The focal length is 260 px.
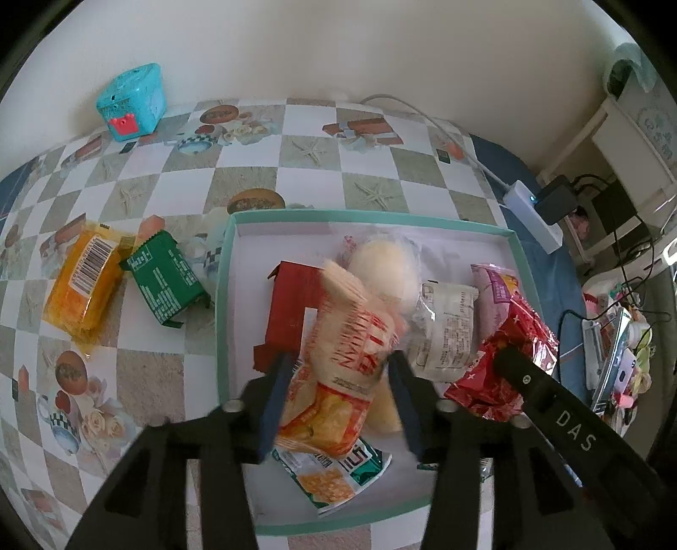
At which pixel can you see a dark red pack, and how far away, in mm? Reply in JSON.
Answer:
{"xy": [292, 313], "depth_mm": 163}

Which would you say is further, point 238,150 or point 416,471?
point 238,150

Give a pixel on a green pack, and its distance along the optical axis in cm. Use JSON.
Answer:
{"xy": [167, 281], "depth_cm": 15.6}

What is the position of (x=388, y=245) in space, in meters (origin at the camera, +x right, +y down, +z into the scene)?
(0.036, -0.033, 0.181)

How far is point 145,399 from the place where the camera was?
144 millimetres

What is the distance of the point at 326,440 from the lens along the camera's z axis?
0.105 m

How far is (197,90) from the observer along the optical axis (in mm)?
245

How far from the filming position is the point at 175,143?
0.230 metres

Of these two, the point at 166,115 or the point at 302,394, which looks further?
the point at 166,115

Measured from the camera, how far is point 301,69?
0.252 metres

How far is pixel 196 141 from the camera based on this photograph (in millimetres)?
237

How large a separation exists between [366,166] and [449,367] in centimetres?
22.1

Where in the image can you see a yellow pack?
(82, 281)

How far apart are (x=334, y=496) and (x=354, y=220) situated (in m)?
0.204

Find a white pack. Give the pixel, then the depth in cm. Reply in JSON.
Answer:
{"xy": [448, 330], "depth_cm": 18.9}

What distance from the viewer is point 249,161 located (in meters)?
0.236

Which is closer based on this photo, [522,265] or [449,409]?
[449,409]

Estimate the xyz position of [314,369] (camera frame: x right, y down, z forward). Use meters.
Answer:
(-0.010, 0.035, 0.113)

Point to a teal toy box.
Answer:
[131, 102]

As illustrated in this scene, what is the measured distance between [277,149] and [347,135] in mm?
90

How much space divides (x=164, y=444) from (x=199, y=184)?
0.237m

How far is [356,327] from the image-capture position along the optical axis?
11.5cm
